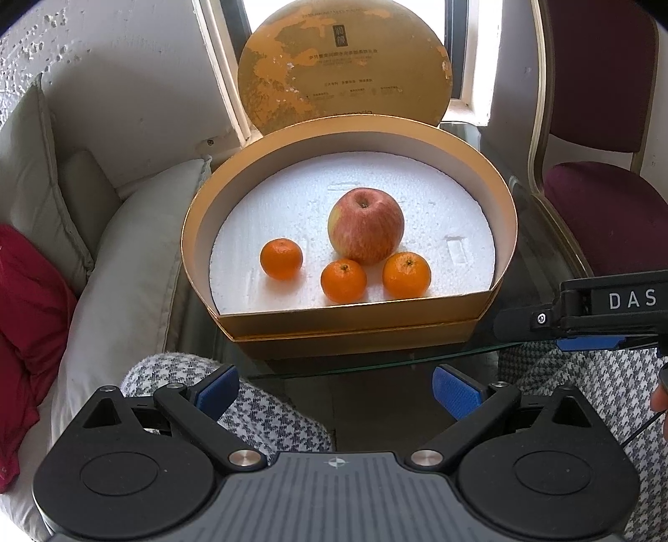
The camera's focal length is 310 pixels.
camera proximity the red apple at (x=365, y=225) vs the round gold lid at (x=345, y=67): red apple
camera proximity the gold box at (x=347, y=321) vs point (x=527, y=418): point (x=527, y=418)
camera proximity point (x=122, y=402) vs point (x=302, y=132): point (x=122, y=402)
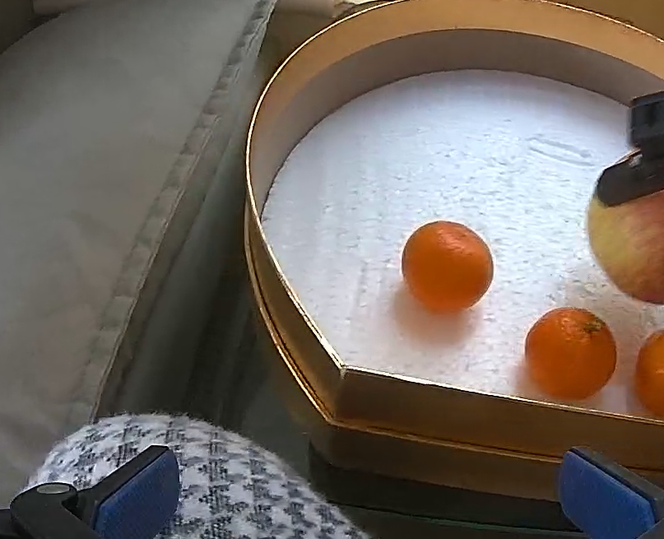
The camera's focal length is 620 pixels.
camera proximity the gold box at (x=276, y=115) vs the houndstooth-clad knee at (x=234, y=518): houndstooth-clad knee
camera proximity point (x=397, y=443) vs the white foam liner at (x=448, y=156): point (x=397, y=443)
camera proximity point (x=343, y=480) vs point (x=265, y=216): point (x=343, y=480)
